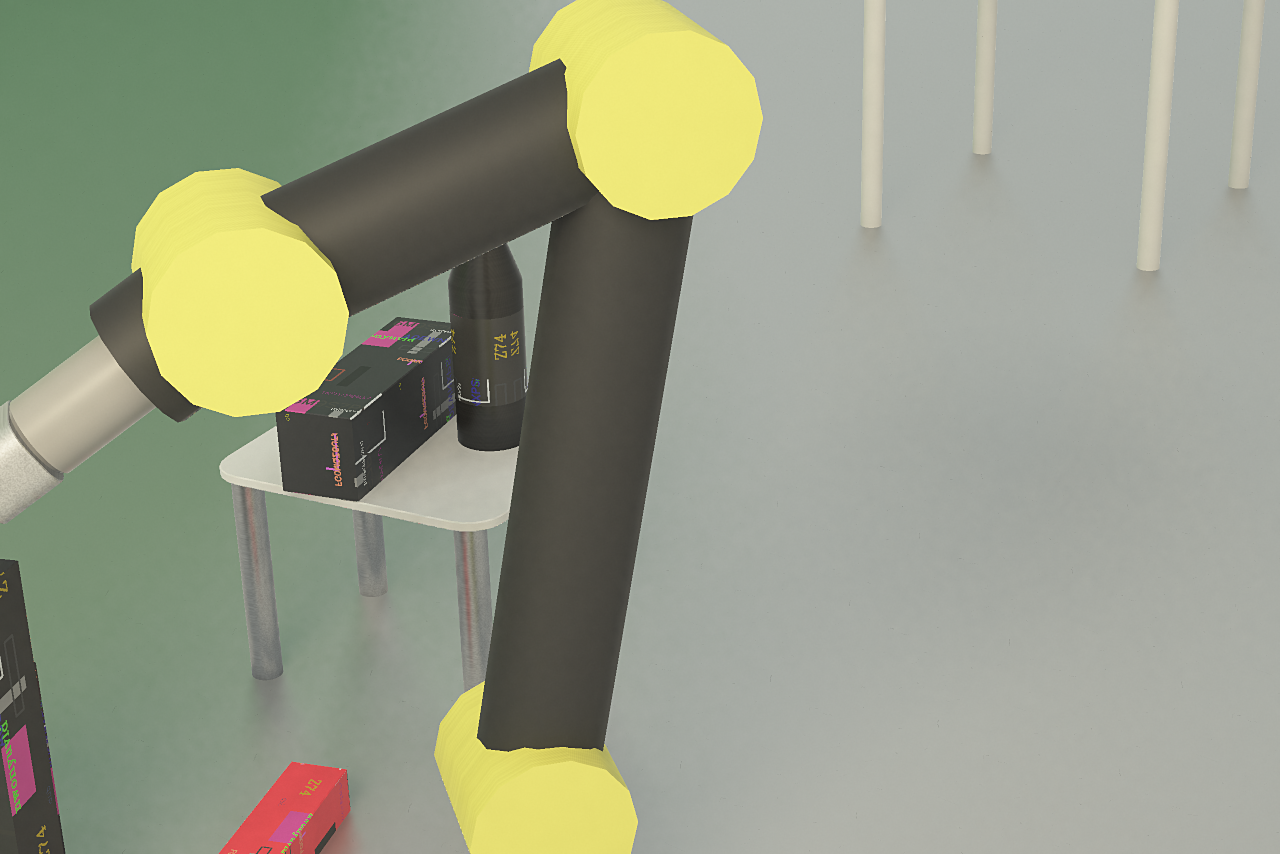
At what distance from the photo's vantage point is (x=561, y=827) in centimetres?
135.6

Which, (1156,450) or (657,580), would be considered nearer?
(657,580)

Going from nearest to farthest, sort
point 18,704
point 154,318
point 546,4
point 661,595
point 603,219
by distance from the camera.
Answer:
point 154,318
point 603,219
point 18,704
point 661,595
point 546,4

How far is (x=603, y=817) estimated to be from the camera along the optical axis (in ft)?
4.468

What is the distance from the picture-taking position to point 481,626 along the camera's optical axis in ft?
5.576

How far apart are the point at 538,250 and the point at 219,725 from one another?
1188 millimetres

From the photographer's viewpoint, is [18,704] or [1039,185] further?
[1039,185]

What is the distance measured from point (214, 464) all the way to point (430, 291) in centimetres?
53.8

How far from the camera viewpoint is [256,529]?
1.772 m

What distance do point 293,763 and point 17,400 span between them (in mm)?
512

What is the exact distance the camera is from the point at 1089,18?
3.949 m

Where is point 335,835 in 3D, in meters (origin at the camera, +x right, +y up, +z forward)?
(-0.226, -0.303, 1.614)

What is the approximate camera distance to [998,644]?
1.852 metres

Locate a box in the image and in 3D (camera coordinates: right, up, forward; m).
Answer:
(369,411), at (-0.210, 0.012, 1.692)

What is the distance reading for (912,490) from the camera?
2.136 meters

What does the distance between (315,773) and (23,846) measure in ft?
0.926

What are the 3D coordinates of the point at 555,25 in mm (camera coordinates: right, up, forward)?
(-49, 234, 1268)

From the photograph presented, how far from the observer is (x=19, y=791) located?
4.508 feet
